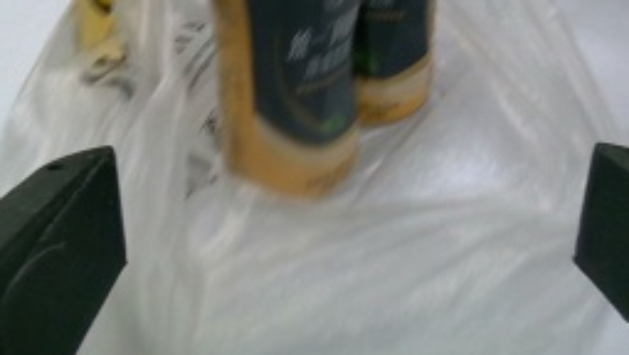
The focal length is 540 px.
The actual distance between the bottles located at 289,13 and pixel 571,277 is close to 14cm.
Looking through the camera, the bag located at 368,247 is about 21cm away.
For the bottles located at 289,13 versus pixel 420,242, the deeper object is pixel 420,242.
